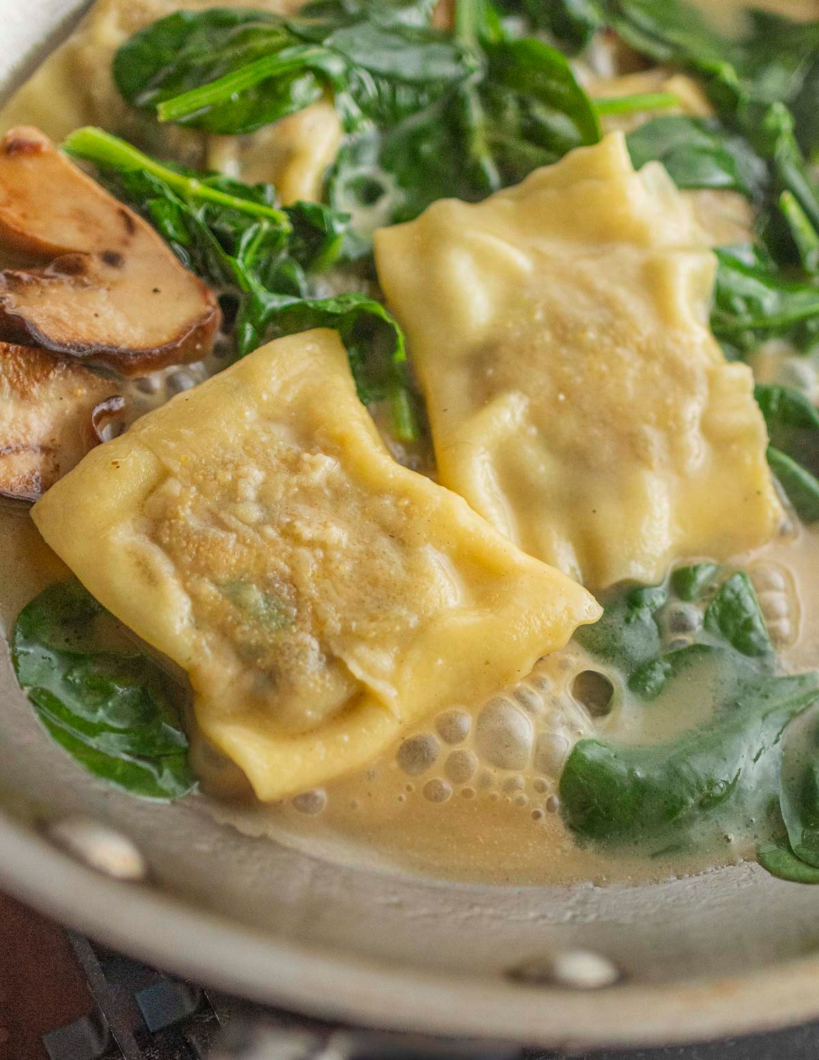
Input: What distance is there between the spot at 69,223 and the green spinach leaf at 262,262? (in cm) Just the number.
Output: 2.7
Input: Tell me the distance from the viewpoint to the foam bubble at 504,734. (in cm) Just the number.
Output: 18.9
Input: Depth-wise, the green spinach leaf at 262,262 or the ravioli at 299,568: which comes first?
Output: ravioli
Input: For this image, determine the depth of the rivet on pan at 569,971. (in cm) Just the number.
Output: 16.0
